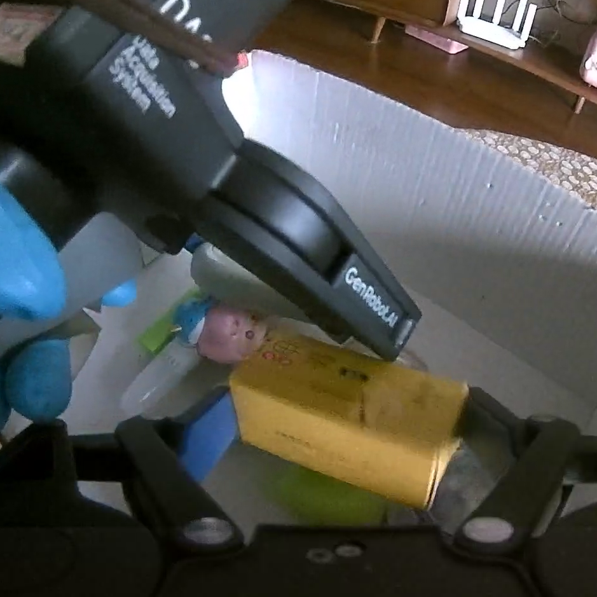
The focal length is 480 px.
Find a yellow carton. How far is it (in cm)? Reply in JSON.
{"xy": [368, 423], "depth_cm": 11.4}
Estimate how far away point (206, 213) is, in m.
0.09
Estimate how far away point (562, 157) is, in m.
0.40
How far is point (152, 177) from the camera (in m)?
0.08
